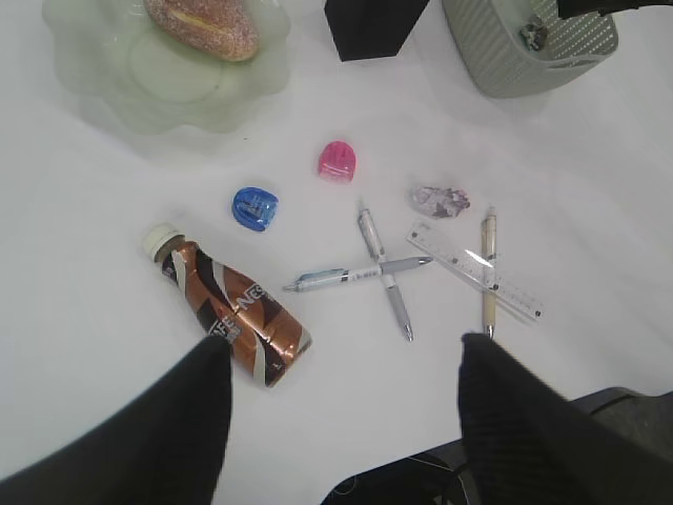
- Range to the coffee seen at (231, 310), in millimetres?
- roughly 414 millimetres
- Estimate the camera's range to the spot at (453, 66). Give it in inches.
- roughly 24.7 inches
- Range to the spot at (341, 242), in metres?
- roughly 0.518 metres
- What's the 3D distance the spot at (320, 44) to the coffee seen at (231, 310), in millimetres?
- roughly 328 millimetres
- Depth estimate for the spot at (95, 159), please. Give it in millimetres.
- roughly 477 millimetres
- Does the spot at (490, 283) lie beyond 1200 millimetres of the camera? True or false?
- false
